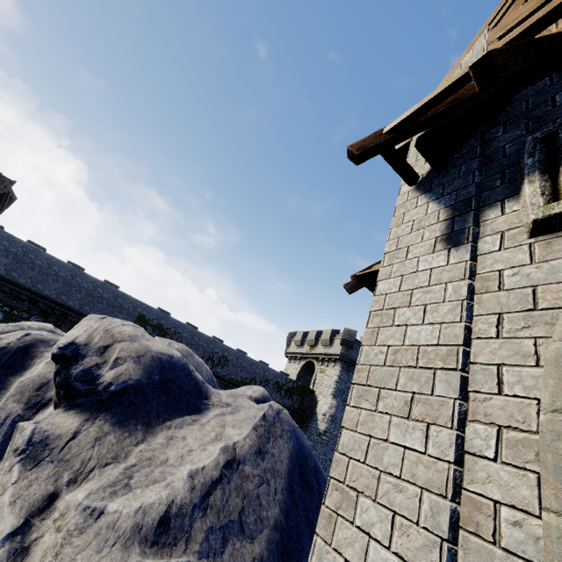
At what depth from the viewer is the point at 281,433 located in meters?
3.86

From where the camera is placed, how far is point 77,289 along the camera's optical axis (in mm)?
19719

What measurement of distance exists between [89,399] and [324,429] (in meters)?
26.2

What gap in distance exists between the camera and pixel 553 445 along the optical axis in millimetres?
1218

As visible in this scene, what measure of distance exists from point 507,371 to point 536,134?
2.04 metres

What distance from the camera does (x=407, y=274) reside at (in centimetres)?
274

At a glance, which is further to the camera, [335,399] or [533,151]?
[335,399]

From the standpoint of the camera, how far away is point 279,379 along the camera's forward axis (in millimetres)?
26953

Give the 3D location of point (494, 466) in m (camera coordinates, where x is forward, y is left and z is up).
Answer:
(1.54, -1.17, -1.02)

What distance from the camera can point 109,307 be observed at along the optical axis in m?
20.5

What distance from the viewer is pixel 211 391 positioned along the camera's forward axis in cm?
439

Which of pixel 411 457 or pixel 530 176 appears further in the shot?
pixel 530 176

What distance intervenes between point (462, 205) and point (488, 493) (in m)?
2.26

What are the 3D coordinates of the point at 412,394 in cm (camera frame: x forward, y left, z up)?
(206, -96, -84)

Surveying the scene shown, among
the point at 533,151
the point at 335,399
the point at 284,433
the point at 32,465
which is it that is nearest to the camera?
the point at 32,465

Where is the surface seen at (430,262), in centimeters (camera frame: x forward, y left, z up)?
(260, -138, 17)

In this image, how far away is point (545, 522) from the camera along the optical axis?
3.82 feet

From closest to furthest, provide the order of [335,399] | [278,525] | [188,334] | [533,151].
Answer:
[533,151], [278,525], [188,334], [335,399]

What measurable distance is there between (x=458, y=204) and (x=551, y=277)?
1152 millimetres

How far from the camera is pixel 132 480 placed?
215 centimetres

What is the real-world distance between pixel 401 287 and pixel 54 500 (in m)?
3.25

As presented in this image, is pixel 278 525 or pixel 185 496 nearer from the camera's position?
pixel 185 496

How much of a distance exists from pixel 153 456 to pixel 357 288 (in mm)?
6127
